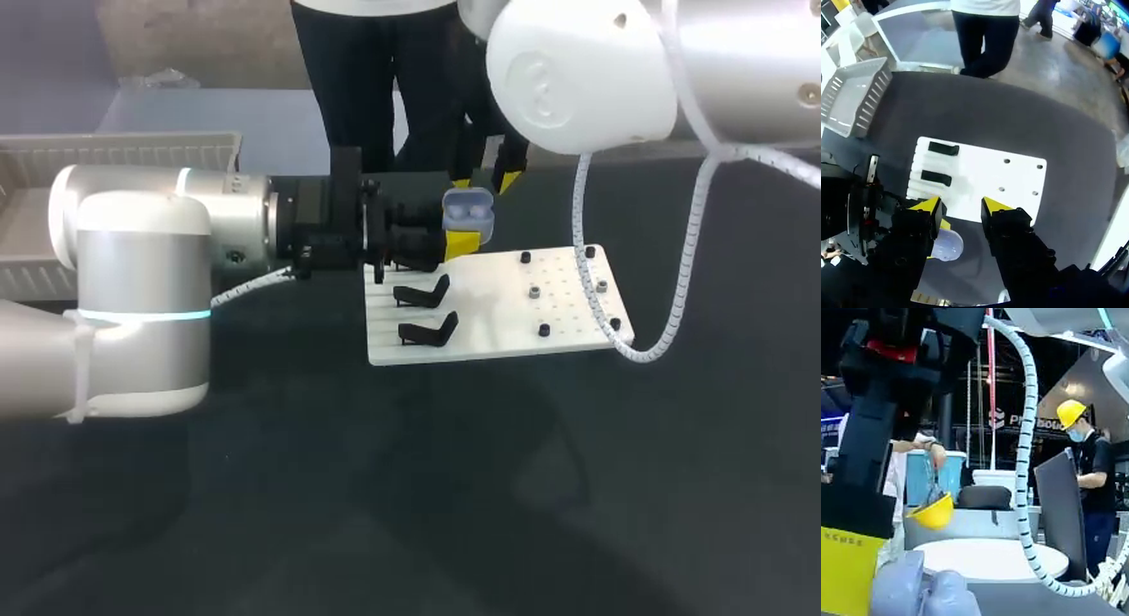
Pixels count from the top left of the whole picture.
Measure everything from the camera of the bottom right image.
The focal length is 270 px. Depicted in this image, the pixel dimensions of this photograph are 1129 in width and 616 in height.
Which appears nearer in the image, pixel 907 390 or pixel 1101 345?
pixel 907 390

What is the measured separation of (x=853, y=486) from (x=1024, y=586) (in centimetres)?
60.9

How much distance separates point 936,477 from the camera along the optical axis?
53.02 inches

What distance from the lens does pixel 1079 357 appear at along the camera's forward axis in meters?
4.625

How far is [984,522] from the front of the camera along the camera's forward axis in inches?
54.30

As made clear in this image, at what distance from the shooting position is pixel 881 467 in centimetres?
8.1

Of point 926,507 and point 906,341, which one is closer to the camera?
point 906,341

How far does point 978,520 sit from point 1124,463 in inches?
210.22

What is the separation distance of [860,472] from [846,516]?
1.5 cm

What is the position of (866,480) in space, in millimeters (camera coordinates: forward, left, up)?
(79, 34, -5)

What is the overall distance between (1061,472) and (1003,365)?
15.292 feet

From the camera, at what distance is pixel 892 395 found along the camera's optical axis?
0.087 metres

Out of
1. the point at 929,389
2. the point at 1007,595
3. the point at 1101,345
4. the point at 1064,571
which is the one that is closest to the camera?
the point at 929,389

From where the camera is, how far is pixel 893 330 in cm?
8.5

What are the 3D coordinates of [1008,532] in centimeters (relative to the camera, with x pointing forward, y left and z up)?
(139.6, -18.5, -37.3)

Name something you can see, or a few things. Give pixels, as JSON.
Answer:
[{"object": "pale blue case", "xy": [933, 611]}]

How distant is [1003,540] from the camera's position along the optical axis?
1345 mm

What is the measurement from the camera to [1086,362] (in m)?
4.587
